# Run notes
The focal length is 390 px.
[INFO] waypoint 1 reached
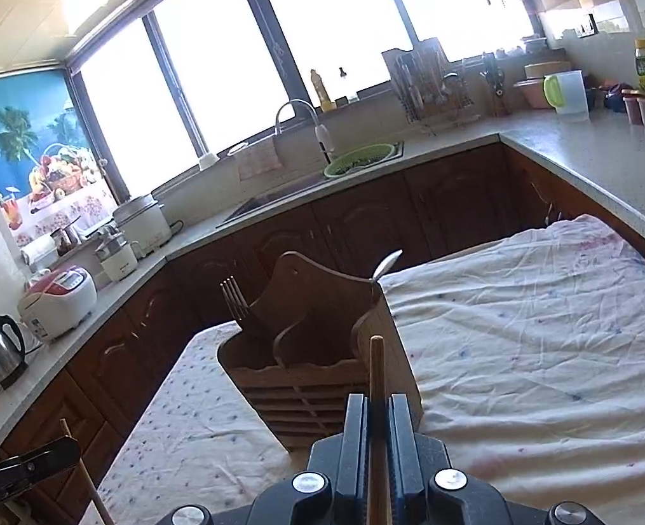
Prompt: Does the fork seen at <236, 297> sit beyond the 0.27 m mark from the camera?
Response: Yes.

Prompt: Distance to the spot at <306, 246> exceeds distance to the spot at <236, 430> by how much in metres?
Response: 1.04 m.

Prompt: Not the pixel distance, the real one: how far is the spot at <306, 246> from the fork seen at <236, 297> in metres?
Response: 1.11 m.

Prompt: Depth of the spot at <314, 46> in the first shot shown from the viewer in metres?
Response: 1.83 m.

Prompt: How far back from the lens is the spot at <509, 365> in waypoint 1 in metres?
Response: 0.35 m.

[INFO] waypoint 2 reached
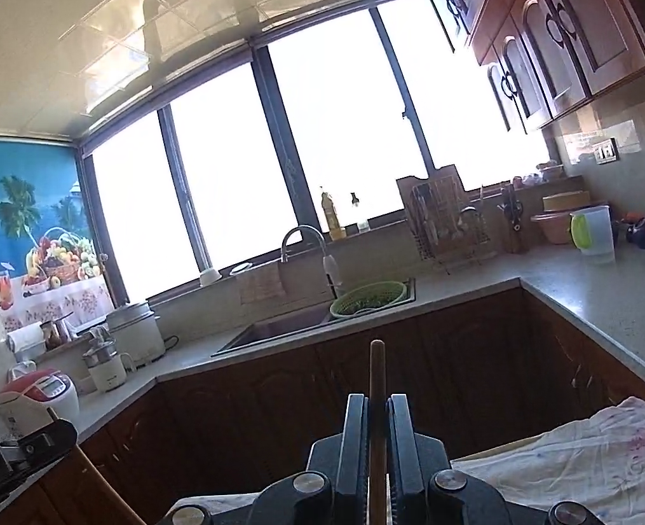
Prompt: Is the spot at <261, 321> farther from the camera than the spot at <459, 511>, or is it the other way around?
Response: The spot at <261, 321>.

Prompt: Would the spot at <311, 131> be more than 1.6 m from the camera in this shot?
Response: Yes.

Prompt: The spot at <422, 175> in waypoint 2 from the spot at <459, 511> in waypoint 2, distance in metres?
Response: 1.91 m.

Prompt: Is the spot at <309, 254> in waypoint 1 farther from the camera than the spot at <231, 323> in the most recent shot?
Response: No.

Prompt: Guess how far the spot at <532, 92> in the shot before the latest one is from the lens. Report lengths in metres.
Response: 1.33 m.

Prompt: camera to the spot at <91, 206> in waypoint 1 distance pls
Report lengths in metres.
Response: 2.09 m.

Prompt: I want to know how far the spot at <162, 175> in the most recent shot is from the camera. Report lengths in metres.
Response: 2.16 m.

